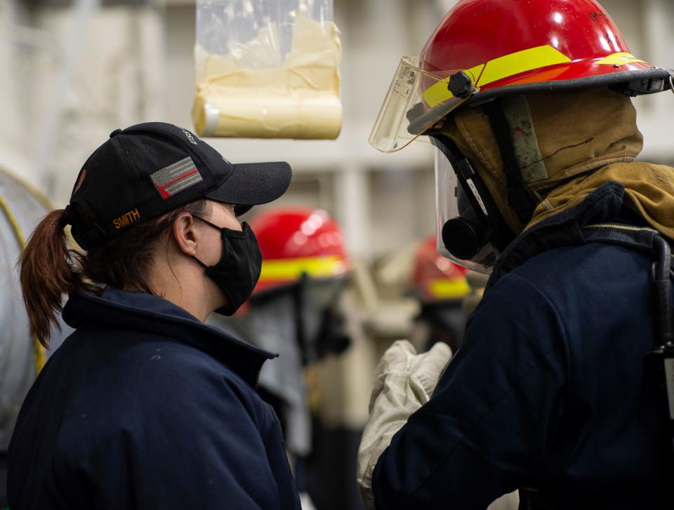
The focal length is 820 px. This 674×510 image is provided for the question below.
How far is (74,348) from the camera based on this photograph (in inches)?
65.6

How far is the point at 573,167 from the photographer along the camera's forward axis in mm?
1814

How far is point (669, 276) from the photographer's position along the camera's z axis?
5.12 feet

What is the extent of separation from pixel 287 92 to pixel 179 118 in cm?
752

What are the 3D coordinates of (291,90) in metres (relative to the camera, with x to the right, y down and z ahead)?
(-0.12, -0.44, 2.21)

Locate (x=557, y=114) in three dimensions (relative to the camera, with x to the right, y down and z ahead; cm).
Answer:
(49, -31, 184)

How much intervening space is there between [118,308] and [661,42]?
29.6 ft

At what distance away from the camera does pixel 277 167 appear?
201cm

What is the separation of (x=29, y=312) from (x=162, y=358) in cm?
40

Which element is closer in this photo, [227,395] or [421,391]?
[227,395]

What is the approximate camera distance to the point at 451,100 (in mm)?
1923

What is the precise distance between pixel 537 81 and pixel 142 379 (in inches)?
41.5

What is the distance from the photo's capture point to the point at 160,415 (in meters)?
1.50

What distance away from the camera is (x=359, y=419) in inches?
349

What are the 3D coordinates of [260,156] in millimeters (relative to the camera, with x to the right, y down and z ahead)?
(-849, -1094, 9078)

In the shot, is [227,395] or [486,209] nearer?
[227,395]

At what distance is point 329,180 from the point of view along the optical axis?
9523 millimetres

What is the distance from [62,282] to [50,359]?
0.17 m

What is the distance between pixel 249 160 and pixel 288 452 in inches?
186

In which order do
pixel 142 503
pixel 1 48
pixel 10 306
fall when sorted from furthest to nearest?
1. pixel 1 48
2. pixel 10 306
3. pixel 142 503

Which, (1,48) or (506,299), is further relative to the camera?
(1,48)

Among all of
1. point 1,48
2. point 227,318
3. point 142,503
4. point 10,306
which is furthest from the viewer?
point 1,48

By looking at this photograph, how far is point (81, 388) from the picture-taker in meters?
1.55
